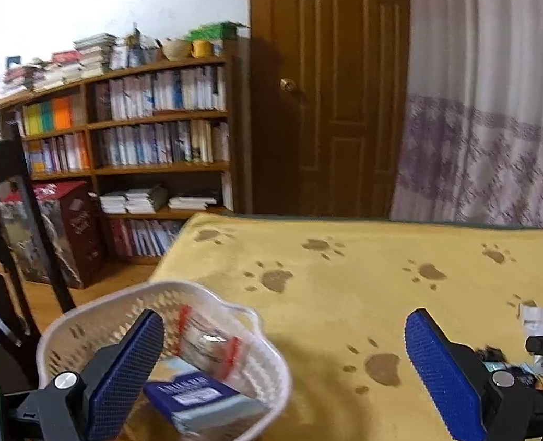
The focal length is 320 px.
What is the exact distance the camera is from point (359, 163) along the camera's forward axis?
1.671 metres

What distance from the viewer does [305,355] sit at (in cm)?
29.6

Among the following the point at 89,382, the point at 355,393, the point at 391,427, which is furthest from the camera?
the point at 355,393

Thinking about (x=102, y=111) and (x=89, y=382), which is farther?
(x=102, y=111)

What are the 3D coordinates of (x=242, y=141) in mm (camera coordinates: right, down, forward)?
(-150, -408, 1620)

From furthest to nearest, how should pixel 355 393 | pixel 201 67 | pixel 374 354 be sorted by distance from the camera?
pixel 201 67, pixel 374 354, pixel 355 393

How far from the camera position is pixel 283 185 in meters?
1.764

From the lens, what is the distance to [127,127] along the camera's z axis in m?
1.523

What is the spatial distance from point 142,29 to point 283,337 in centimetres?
178.6

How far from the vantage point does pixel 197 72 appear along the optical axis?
4.555ft

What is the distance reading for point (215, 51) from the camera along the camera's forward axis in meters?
1.302

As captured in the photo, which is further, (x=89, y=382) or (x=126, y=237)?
(x=126, y=237)

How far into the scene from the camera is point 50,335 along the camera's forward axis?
194 mm

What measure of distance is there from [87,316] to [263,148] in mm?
1536

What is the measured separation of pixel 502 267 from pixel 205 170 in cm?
149.2

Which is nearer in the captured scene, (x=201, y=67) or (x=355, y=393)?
(x=355, y=393)

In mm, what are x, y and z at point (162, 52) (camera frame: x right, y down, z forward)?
(-535, -814, 1345)

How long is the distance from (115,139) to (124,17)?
72.3 centimetres

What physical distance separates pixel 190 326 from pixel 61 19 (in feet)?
7.155

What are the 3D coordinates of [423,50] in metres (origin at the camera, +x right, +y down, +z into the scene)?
(0.655, -0.746, 1.145)

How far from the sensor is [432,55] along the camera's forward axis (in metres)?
1.095

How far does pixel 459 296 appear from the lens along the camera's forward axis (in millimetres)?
362

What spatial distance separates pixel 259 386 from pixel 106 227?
5.752ft
